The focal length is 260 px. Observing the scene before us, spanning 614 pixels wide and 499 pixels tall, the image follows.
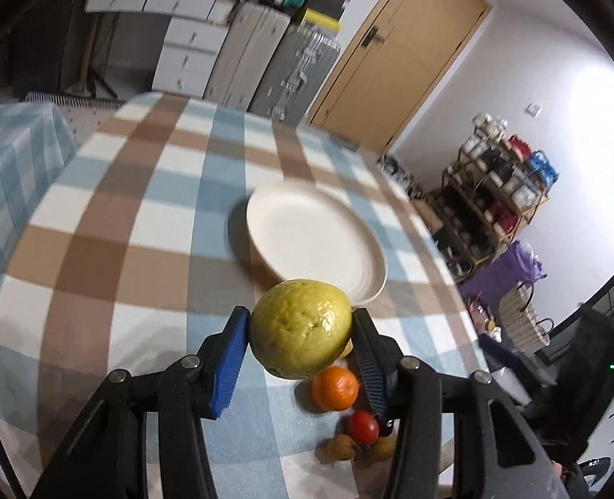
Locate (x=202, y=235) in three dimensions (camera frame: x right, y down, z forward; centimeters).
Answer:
(-12.3, -1.6, 28.5)

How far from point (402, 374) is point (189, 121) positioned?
21.32 inches

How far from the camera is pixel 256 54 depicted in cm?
130.1

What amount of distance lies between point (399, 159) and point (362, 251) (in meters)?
2.744

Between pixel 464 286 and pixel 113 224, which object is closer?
pixel 113 224

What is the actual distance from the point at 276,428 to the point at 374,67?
273.5cm

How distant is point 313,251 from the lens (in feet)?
1.167

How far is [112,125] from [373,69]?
8.158ft

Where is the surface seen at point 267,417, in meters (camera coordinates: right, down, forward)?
(-0.034, 0.152, 0.192)

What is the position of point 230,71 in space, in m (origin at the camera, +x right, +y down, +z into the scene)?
(-0.505, -1.195, 1.355)

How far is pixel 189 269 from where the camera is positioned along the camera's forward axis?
0.249 m

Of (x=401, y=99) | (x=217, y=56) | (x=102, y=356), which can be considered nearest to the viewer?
(x=102, y=356)

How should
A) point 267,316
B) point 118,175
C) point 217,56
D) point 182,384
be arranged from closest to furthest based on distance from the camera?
point 182,384 → point 267,316 → point 118,175 → point 217,56

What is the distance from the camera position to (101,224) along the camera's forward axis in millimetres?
220

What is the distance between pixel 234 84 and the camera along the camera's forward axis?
1430 mm

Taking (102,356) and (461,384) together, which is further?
(102,356)

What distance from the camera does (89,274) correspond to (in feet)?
0.599

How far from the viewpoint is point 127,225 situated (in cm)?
23.8

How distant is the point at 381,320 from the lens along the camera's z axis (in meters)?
0.342

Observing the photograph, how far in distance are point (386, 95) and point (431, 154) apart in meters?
0.776

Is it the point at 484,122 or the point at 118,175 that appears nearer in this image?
the point at 118,175

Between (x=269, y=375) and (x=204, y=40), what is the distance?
1870 millimetres

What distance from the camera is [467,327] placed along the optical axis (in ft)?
1.475
